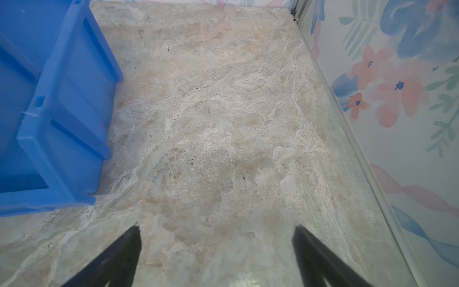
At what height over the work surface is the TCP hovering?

12.1 centimetres

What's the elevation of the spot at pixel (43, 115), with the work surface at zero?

11.2 centimetres

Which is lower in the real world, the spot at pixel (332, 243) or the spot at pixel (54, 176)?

the spot at pixel (332, 243)

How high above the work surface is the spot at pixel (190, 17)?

0.0 centimetres

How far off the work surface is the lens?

22.8 centimetres

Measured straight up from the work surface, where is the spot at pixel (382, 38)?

7.1 centimetres

